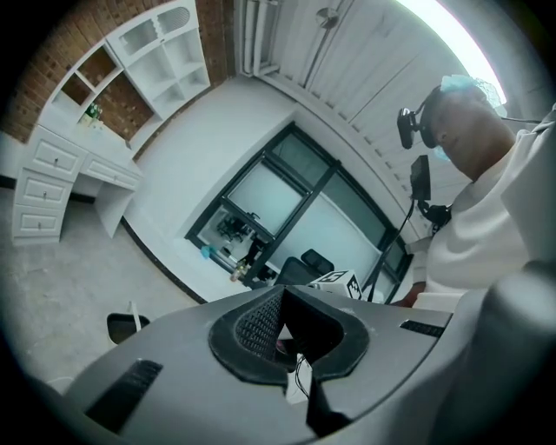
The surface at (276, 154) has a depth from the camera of 1.82 m.
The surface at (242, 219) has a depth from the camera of 1.57 m.
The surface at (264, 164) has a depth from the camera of 1.71 m.
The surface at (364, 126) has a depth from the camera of 1.32 m.
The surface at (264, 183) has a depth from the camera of 1.70 m.
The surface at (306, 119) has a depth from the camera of 1.57 m.
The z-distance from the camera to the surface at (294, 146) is 1.87 m.
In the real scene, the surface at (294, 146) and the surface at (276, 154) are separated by 0.33 m, point to point.
